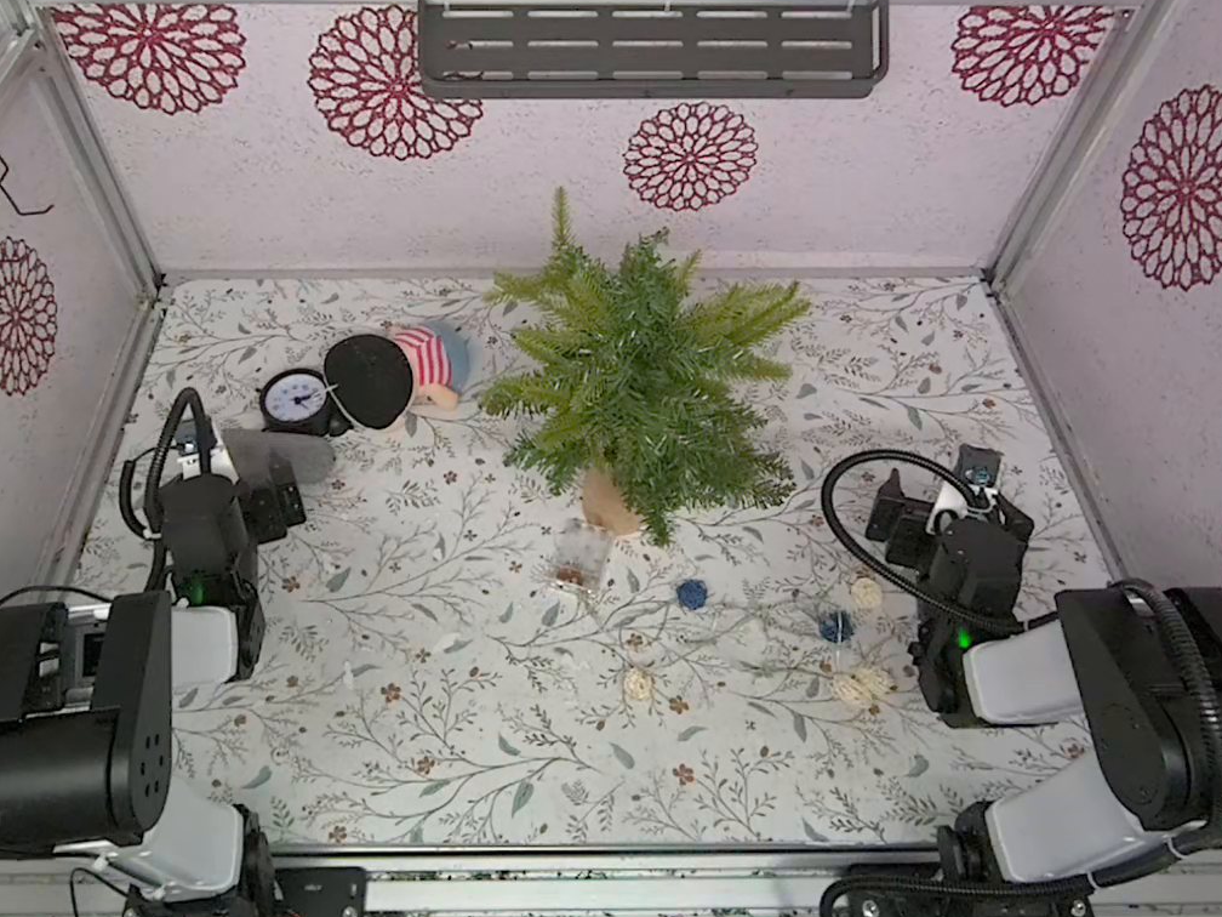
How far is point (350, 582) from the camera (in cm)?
95.5
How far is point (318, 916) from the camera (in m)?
0.751
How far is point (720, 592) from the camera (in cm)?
94.9
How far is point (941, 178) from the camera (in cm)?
117.1
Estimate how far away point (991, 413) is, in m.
1.096
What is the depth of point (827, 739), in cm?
85.2
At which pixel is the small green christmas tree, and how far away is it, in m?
(643, 379), 0.758 m
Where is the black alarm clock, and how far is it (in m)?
(291, 399), 1.077 m
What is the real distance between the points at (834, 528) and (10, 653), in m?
0.609
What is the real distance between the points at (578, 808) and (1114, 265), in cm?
83.9
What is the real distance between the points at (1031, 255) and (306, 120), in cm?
97.3
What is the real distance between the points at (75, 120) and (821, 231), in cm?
95.2
